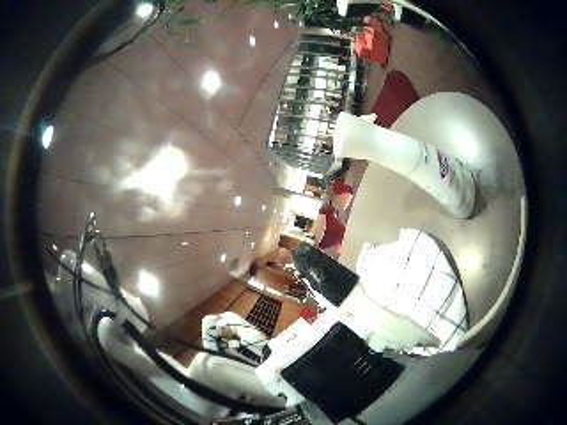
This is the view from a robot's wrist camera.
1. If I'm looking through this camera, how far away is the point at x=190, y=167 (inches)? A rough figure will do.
~79 in
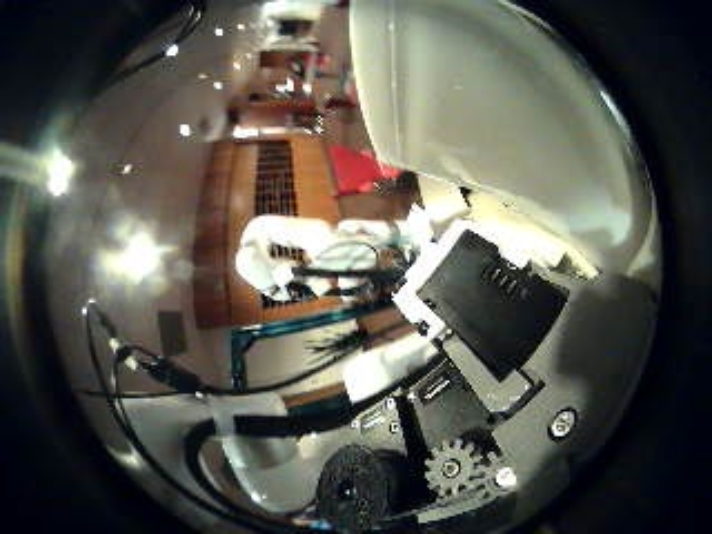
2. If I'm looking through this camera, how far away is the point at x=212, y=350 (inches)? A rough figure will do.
~87 in
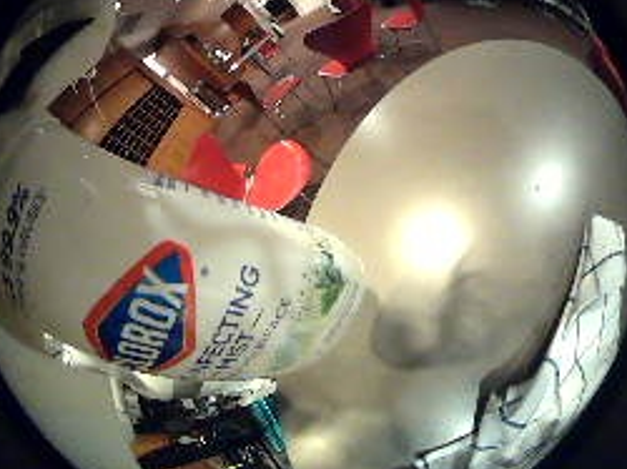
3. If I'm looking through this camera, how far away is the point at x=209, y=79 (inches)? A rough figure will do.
~129 in
